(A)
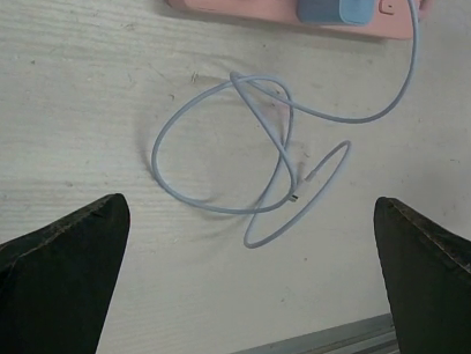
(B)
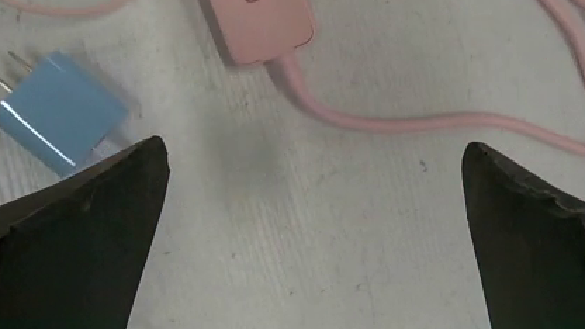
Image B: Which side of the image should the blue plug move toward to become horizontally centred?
Right.
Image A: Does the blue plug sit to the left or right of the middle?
Right.
